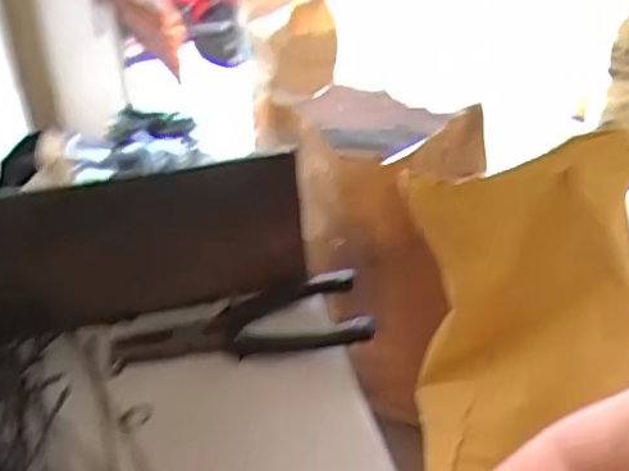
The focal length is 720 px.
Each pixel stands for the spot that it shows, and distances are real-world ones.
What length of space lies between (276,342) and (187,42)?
7.265 ft

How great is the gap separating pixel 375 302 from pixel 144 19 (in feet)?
5.059

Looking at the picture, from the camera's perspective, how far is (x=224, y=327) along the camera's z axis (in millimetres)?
528

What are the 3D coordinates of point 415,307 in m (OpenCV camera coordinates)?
(0.172, 0.123, 1.215)

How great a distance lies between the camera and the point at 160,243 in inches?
22.19

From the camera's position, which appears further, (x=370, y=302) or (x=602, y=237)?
(x=370, y=302)

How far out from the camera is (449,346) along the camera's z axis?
4.068 ft

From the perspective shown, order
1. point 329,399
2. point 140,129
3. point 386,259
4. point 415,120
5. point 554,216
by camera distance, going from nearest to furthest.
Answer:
1. point 329,399
2. point 554,216
3. point 386,259
4. point 415,120
5. point 140,129

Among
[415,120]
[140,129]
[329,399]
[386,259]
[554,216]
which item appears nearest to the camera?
[329,399]

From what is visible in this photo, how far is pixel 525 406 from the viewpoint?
1204 mm

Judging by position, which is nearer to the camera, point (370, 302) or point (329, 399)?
point (329, 399)

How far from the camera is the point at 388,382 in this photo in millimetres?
1345

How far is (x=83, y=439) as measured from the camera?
445mm

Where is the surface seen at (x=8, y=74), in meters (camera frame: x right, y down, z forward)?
(-0.912, -0.480, 2.193)

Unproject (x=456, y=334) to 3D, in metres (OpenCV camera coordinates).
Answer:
(0.244, 0.170, 1.222)

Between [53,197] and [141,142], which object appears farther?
[141,142]

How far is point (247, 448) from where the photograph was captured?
467 mm

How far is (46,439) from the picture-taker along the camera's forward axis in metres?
0.445

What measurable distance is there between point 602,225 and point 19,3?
7.405 feet

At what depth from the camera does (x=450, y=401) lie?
122.2cm

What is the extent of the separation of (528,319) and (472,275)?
0.143 meters

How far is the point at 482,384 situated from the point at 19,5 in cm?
220.7

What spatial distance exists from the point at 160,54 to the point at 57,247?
2043mm
